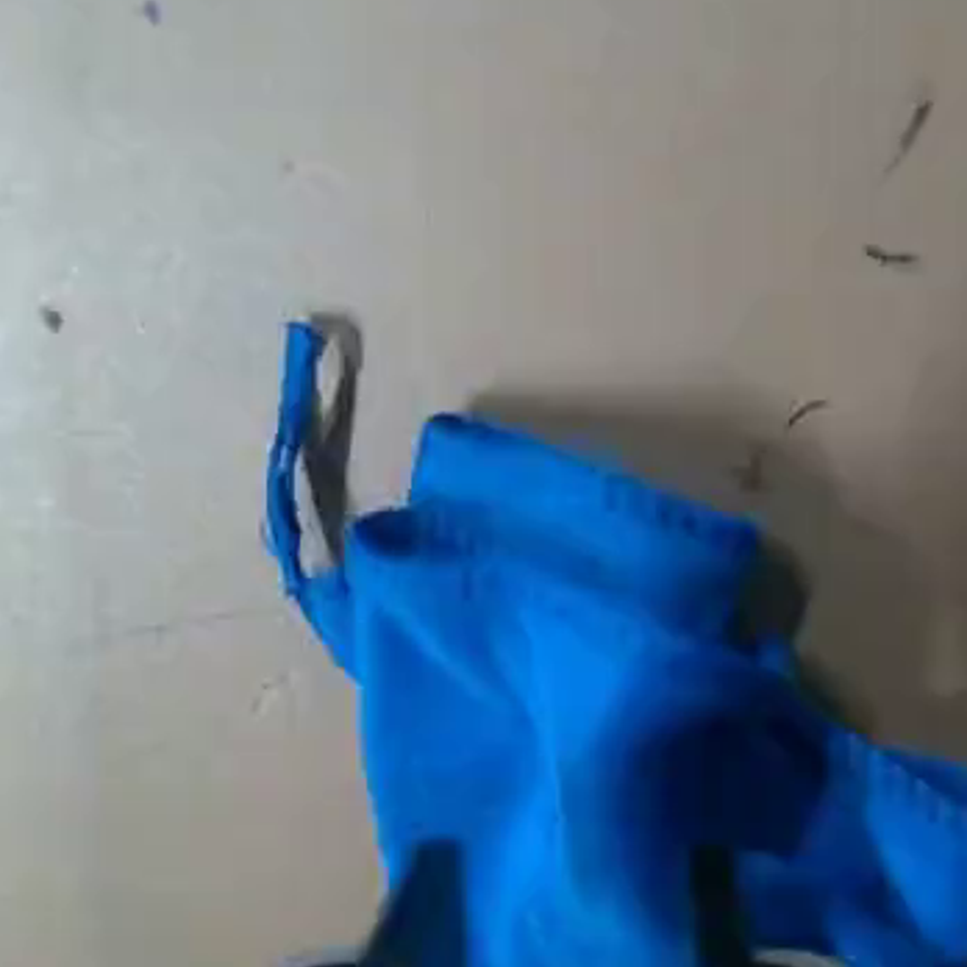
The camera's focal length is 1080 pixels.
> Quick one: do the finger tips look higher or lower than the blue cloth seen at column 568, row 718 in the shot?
lower
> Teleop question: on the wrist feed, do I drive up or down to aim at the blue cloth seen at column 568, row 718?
up
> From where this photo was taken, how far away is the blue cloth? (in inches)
6.2 inches
